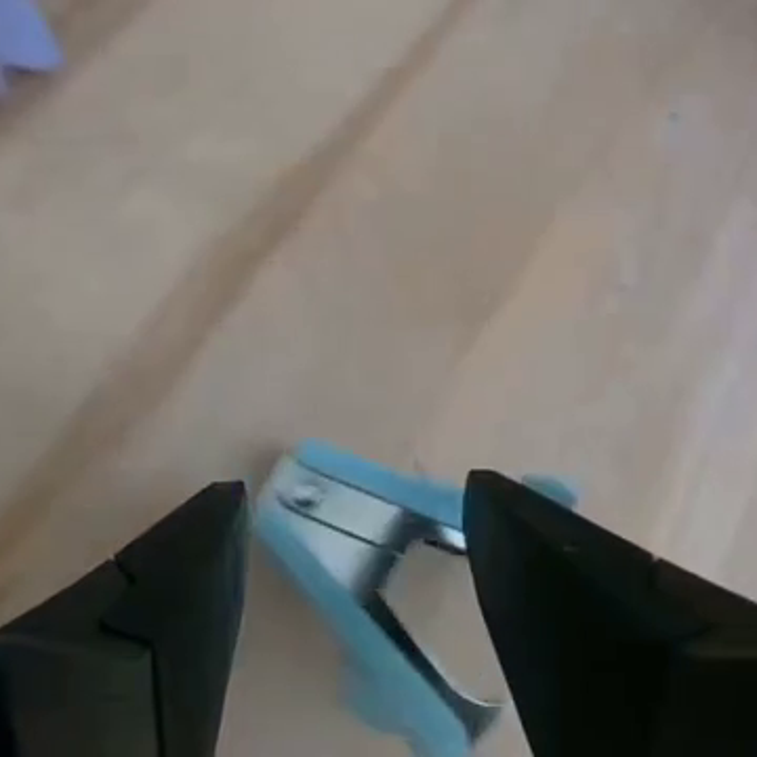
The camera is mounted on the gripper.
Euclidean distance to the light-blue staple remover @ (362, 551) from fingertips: 1.4 centimetres.
